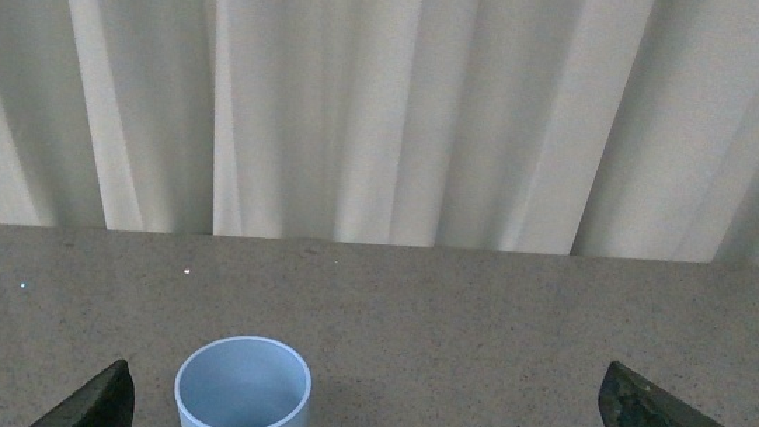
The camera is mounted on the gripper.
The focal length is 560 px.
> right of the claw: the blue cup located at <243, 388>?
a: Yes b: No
b
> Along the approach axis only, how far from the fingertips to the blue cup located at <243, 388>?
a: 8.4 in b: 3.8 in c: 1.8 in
a
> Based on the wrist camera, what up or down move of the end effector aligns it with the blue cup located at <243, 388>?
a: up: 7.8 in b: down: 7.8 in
b
